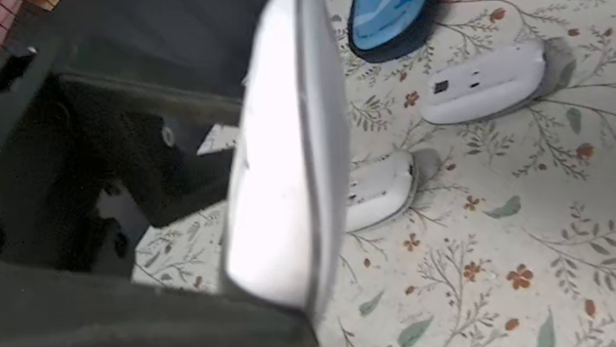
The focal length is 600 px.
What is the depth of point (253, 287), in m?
0.13
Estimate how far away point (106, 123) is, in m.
0.18
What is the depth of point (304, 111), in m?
0.12
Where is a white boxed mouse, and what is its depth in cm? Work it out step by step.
Location: (493, 81)
Edges: (420, 108), (545, 65)
Size in pixels = √((545 − 420)² + (108 − 65)²) = 132 px
Actual size ≈ 10.5 cm
Distance from the camera = focal length × actual size / size in pixels = 600 × 10.5 / 132 = 47.7 cm
